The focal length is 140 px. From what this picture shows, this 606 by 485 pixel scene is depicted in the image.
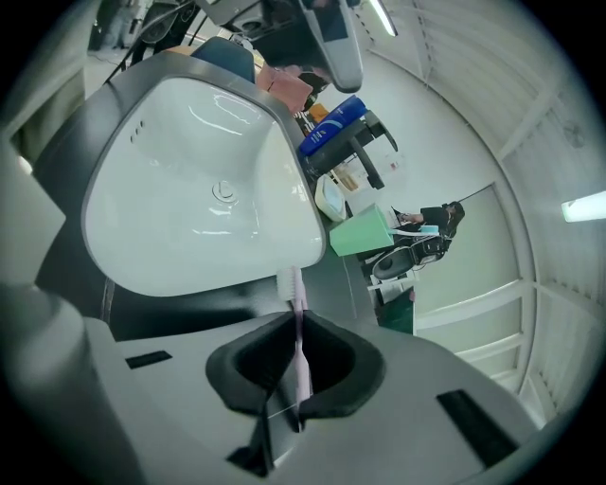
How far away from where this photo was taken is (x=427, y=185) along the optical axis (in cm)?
173.2

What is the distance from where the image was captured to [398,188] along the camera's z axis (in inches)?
79.93

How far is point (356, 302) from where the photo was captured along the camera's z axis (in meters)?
0.235

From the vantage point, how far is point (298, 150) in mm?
326

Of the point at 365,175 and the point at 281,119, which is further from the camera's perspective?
the point at 365,175

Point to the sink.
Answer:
(170, 219)

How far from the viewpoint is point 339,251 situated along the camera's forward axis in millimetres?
238

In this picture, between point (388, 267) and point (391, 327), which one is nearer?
point (388, 267)

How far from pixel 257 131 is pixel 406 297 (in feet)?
7.234

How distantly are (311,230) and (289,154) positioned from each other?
0.603ft

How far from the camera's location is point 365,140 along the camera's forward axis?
0.239 metres

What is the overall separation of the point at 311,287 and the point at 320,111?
396.2 cm

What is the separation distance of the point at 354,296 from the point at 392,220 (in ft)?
6.190

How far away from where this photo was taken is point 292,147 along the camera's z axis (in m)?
0.303

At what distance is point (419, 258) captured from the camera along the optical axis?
115.3cm

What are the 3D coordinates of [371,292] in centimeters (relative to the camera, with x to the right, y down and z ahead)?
(116.1, 86.6, 213.7)

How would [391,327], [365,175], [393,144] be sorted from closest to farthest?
1. [393,144]
2. [391,327]
3. [365,175]

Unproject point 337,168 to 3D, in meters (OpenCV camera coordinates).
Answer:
(0.508, -0.988, 1.833)

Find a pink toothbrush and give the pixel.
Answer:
(297, 346)
